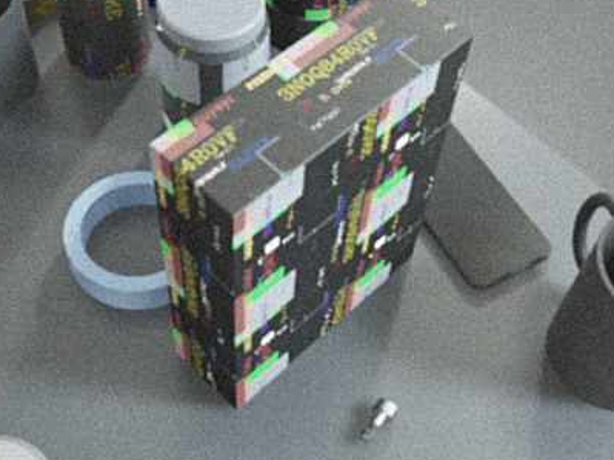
Compute the depth of the bolt at (379, 416) in camera coordinates. (Unit: millimetres) Answer: 583mm
Compute the depth of the surface at (196, 368) in camera coordinates. (Unit: millimetres) Answer: 601mm
Compute the depth of the surface at (142, 63) in camera coordinates. (Unit: millimetres) Answer: 740mm
Compute the depth of the surface at (296, 166) in camera coordinates. (Unit: millimetres) Answer: 436mm
